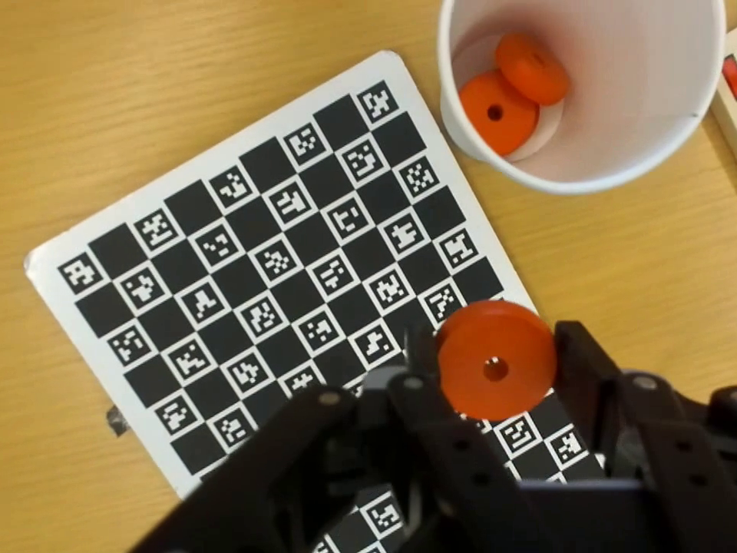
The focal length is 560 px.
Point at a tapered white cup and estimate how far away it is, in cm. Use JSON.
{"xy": [626, 95], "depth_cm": 21.2}
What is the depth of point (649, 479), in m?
0.092
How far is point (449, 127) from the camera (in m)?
0.269
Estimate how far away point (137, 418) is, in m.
0.270
